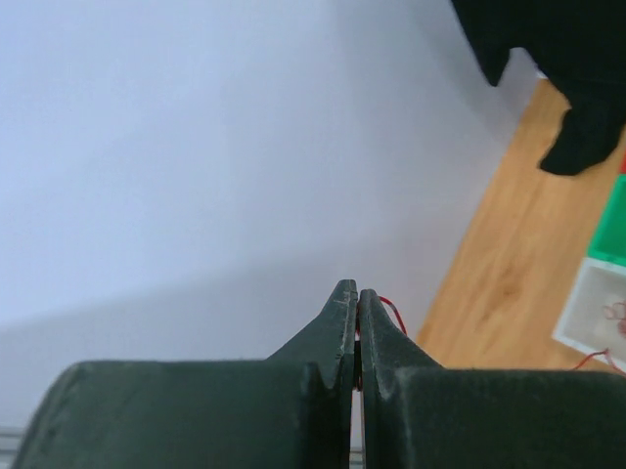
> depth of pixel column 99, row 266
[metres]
It's roughly 0.603 m from the lens.
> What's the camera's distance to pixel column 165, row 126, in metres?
Its depth is about 0.583 m.
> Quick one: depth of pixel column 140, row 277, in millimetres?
Roughly 626 mm.
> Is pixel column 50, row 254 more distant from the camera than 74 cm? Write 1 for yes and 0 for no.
0
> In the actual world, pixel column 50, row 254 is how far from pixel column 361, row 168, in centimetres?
Somewhere around 45.8 cm.
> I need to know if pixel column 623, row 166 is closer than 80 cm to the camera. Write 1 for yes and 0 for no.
1
